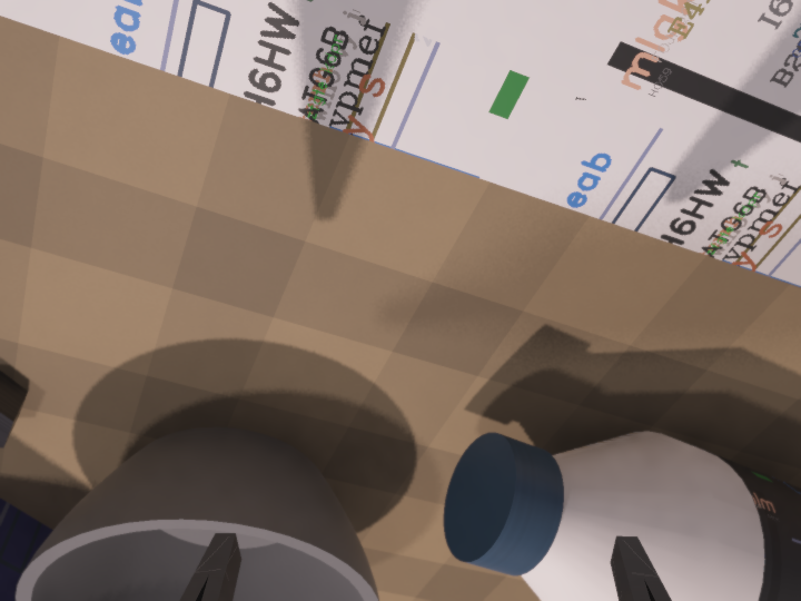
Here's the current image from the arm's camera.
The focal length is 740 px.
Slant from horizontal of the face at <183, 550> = 61 degrees
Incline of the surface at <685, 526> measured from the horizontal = 69 degrees
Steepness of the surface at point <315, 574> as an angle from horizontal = 65 degrees
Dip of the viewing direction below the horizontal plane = 50 degrees
